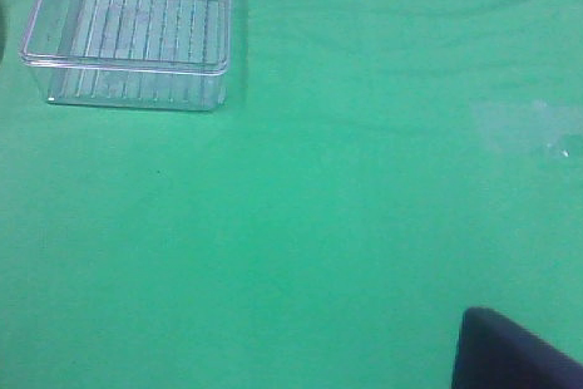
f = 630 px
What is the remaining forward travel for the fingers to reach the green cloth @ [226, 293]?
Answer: 21.4 cm
